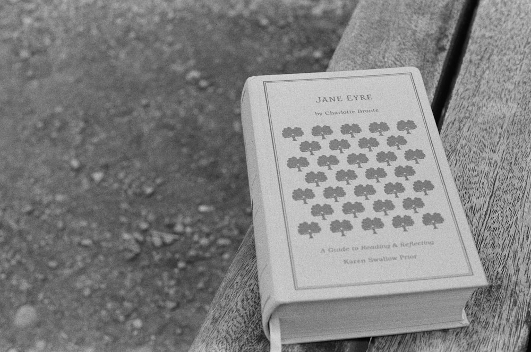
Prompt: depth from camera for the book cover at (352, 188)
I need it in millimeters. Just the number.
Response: 569

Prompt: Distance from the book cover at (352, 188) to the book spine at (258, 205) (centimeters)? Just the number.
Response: 6.6

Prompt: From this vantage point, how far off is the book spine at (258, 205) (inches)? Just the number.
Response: 22.8

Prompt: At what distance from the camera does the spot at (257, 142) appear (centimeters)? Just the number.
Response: 59.0

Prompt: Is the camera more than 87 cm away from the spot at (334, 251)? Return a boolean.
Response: false

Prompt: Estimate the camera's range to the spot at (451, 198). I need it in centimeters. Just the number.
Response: 57.0

